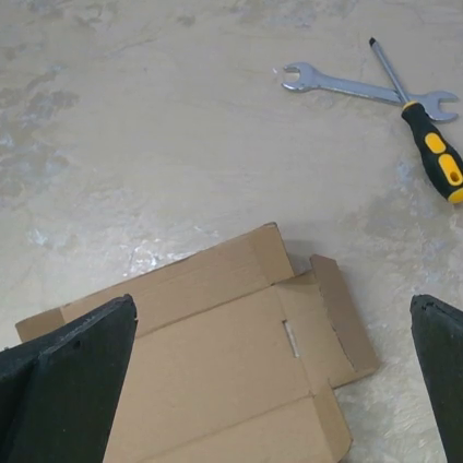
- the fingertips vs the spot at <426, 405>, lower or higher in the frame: Higher.
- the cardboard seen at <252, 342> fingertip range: 242 millimetres.
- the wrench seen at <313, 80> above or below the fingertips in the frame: Above.
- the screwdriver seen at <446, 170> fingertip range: 281 millimetres.
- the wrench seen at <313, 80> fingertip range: 368 millimetres.
